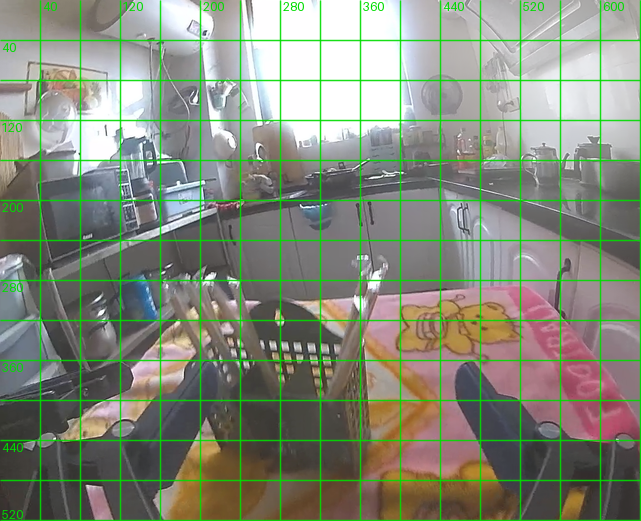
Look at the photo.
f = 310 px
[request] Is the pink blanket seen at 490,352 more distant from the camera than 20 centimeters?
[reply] Yes
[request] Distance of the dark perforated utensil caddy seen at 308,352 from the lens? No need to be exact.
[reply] Around 31 centimeters
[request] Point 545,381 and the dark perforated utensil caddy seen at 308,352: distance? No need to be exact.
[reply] Around 30 centimeters
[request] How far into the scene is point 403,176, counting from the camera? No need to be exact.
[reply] Around 183 centimeters
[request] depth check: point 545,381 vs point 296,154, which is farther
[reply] Point 296,154
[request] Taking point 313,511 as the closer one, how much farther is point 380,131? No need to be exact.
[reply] Around 180 centimeters
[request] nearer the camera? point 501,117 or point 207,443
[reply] Point 207,443
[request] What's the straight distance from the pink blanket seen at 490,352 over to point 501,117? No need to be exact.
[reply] Around 185 centimeters
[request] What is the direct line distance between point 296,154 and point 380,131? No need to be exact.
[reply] Around 62 centimeters
